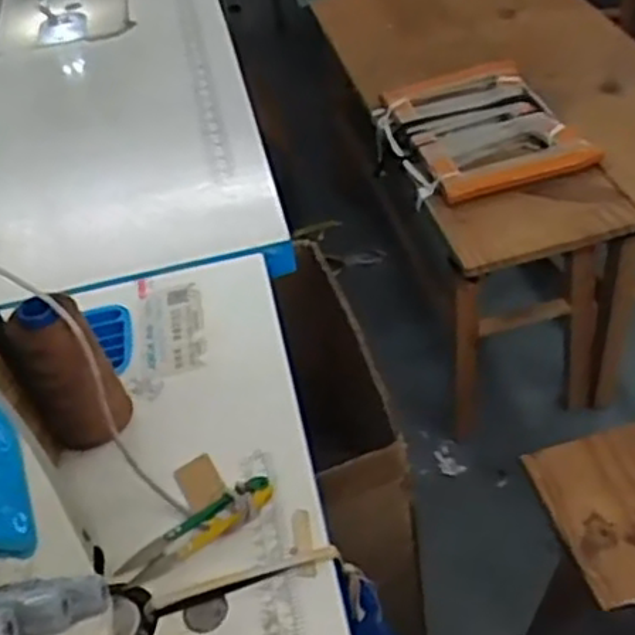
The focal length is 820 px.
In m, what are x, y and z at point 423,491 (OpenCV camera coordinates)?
(0.174, 0.286, 1.334)

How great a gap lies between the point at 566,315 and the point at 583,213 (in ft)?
0.757

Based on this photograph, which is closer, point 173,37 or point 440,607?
point 173,37

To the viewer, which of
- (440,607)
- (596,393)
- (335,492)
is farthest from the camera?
(596,393)

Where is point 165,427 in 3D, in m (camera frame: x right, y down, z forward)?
(-0.104, 0.075, 0.558)

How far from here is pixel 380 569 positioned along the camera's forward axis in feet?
2.993

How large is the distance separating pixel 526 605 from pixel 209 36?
3.005ft

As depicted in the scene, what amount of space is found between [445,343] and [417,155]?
1.270 ft

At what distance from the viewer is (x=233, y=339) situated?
2.019ft

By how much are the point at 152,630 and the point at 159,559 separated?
0.132ft

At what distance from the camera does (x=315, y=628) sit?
444mm

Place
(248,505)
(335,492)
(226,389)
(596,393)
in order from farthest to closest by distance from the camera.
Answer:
(596,393) → (335,492) → (226,389) → (248,505)

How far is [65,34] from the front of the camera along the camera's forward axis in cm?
108.5

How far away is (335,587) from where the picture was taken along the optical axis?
0.460 m

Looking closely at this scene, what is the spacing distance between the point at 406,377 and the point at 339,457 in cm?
36.7

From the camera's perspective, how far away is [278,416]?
1.810 ft

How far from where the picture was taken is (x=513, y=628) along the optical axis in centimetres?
118.7

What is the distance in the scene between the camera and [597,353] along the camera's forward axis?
4.721 ft

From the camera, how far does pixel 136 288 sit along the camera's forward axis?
2.246 ft

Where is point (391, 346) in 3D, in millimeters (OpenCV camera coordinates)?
(141, 55, 1544)

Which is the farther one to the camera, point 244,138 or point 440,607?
point 440,607

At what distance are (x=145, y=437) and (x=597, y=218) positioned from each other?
0.819 metres
